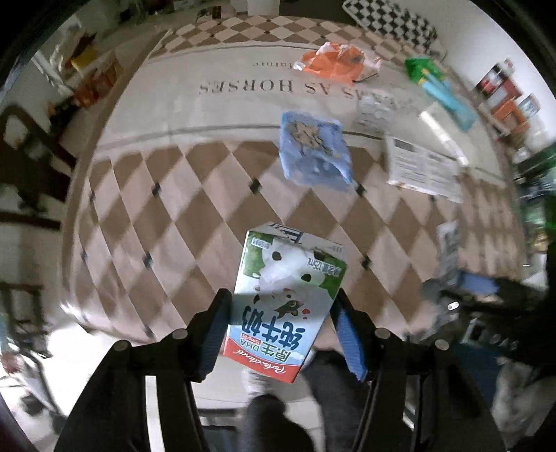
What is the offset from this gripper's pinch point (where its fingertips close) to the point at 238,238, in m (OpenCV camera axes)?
(-0.037, -0.036, 0.080)

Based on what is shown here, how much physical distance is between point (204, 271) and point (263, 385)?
74.9cm

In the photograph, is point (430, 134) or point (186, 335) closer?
point (186, 335)

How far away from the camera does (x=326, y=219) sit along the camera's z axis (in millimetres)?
216

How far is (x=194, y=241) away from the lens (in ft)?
0.685

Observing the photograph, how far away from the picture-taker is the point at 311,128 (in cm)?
22.5

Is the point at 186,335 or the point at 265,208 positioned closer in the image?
the point at 186,335

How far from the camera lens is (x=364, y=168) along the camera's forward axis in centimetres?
23.0

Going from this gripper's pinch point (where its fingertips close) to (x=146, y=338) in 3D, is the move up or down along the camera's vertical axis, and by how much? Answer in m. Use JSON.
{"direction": "down", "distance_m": 0.078}

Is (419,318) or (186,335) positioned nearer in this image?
(186,335)

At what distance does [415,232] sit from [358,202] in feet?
0.270

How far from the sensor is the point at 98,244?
205mm

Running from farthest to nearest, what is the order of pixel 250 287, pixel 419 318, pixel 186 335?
pixel 419 318 > pixel 250 287 > pixel 186 335

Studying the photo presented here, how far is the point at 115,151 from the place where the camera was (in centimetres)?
23.1

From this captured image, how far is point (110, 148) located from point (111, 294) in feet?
0.721

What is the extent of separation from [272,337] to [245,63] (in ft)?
1.285

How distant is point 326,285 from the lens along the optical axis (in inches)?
3.94

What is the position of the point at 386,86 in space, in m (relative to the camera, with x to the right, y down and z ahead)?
(0.198, -0.276, 0.269)

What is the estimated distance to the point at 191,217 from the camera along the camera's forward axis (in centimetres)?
21.3

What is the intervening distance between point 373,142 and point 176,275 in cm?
28.7

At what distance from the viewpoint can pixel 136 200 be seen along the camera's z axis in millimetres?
216

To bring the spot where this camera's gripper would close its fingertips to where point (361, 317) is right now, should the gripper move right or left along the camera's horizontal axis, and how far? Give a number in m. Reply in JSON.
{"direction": "right", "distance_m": 0.040}

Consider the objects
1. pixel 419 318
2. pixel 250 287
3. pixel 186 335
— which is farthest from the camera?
pixel 419 318

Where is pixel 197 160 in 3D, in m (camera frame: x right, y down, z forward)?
(-0.093, -0.093, 0.227)

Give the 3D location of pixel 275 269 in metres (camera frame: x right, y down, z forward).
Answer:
(-0.001, 0.015, 0.104)

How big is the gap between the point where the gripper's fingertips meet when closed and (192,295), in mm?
110

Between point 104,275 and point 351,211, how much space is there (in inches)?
12.06
